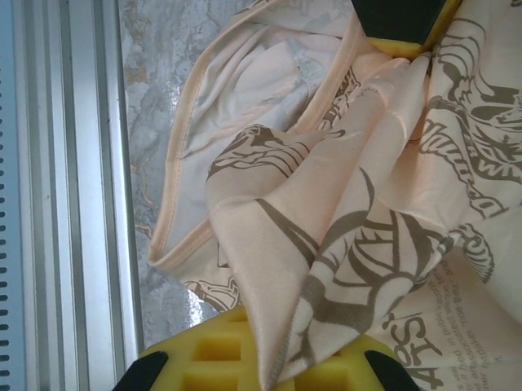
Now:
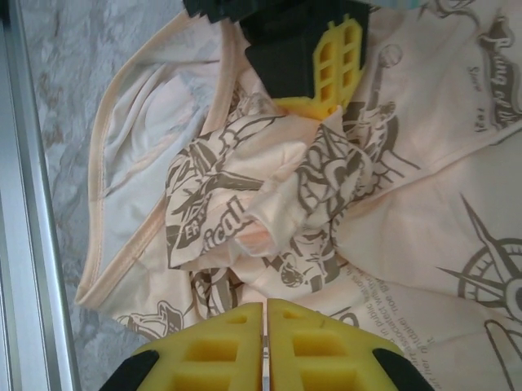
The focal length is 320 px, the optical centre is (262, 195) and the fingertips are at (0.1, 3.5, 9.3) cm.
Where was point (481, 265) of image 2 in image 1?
out of view
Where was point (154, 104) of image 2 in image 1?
[251, 69]
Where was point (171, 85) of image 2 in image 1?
[275, 53]
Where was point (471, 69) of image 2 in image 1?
out of view
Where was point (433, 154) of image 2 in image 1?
out of view
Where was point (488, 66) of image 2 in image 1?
out of view
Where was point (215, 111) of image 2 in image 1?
[324, 91]
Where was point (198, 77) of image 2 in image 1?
[308, 50]
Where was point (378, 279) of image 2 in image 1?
[455, 291]
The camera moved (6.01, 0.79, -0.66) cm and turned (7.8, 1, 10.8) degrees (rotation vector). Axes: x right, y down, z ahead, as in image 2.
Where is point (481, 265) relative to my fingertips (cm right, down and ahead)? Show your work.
Match in image 1: out of view, so can't triangulate
Estimated depth ≈ 19.2 cm
Right of the camera ≈ 13.4 cm
Down from the camera ≈ 4.2 cm
Offset = (right, down, depth) - fingertips = (13.4, 4.2, 19.2) - (0.1, 3.5, 9.3) = (13.3, 0.7, 9.9) cm
Between the fingers? no
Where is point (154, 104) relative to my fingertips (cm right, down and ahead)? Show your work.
Match in image 1: (251, 69)
Lens distortion: small
Corrected for the turn = (251, 69) rotated by (-7.8, -1, -10.8) degrees = (228, 121)
Parallax in x = 228 - 154 = 74 px
Pixels from centre = 228 - 262 = -34 px
Depth = (focal length · move right - pixels from centre · move ahead) / parallax = (320 · 6.01 - (-34) · (-0.66)) / 74 = (1923.2 - 22.44) / 74 = 1900.76 / 74 = 25.7 cm
Right of the camera = (x - centre x) · depth / focal length = (154 - 262) · 25.7 / 320 = -8.7 cm
Down from the camera = (y - centre y) · depth / focal length = (104 - 195) · 25.7 / 320 = -7.3 cm
Offset = (right, down, depth) - fingertips = (-8.7, -7.3, 25.7) - (0.1, 3.5, 9.3) = (-8.8, -10.8, 16.4) cm
Between the fingers? no
